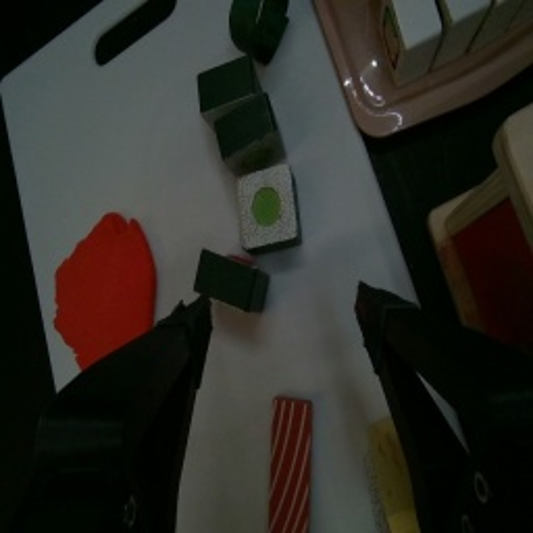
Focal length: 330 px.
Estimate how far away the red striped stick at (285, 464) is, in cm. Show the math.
Real size: about 2.4 cm
Edge pixels: (272, 464), (309, 465)
Size in the image = sqrt((309 - 272)^2 + (465 - 464)^2) = 37 px
Depth = focal length * real size / size in the image = 330 * 2.4 / 37 = 21.4 cm
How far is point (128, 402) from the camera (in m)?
0.075
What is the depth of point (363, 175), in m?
0.220
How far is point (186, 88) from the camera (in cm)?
25.7
